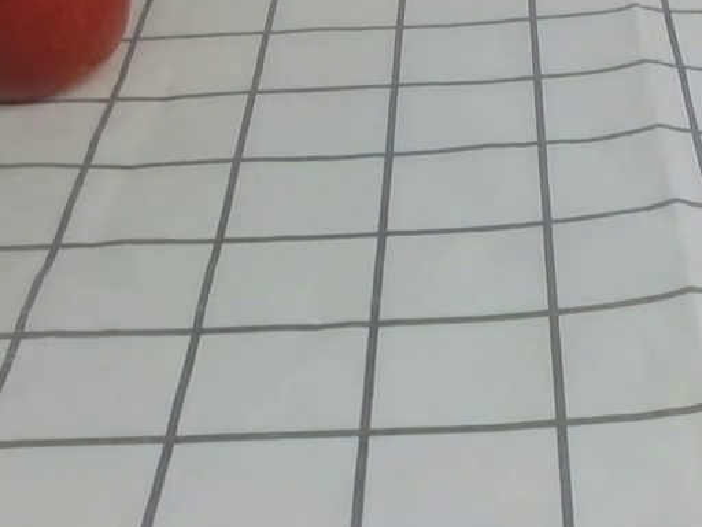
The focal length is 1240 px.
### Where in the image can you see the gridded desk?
(510, 265)

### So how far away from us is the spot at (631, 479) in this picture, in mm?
264 mm

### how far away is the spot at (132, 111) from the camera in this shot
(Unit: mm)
410 mm

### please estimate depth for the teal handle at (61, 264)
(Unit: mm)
not found

